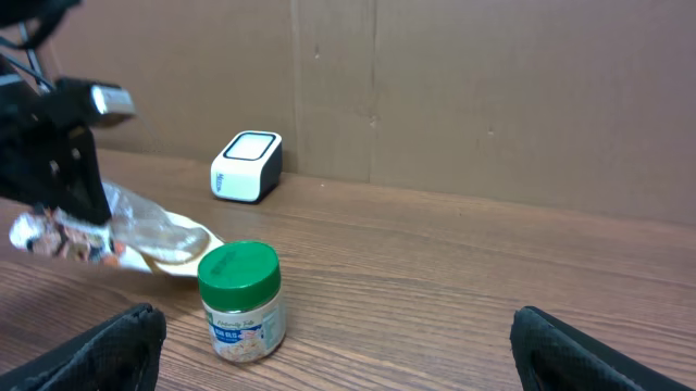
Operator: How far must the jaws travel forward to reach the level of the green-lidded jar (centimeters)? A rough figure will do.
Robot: Approximately 14 cm
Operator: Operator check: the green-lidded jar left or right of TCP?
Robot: Left
